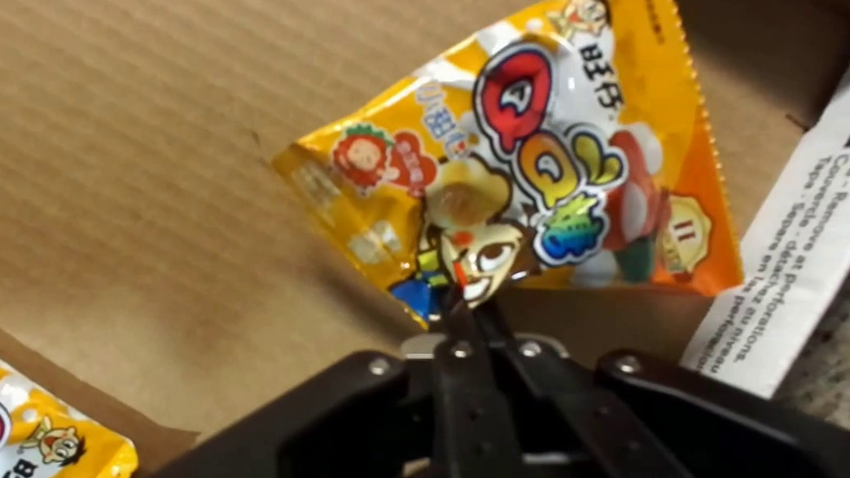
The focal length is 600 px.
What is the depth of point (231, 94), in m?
0.183
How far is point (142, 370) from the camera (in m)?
0.190
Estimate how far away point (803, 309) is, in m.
0.159
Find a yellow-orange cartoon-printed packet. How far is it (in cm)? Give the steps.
Location: (523, 169)
Edges: (324, 229), (705, 120)
Size in pixels = √((705 − 324)² + (229 − 120)²) = 396 px
Real size ≈ 9.1 cm
Depth = focal length × real size ÷ size in pixels = 600 × 9.1 ÷ 396 = 13.8 cm
